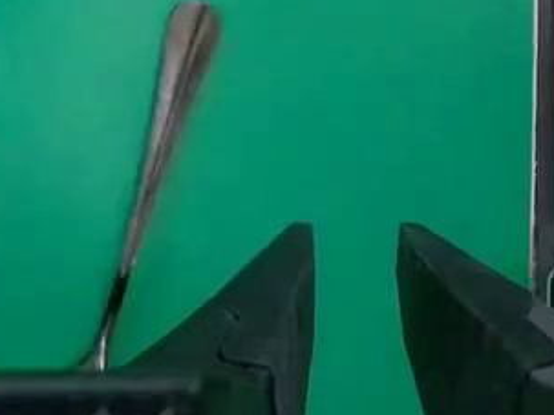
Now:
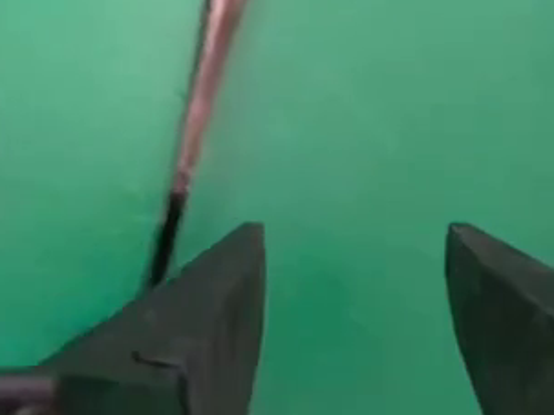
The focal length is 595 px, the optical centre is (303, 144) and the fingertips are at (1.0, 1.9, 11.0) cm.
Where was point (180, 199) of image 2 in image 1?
[124, 281]
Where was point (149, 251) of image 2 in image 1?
[98, 320]
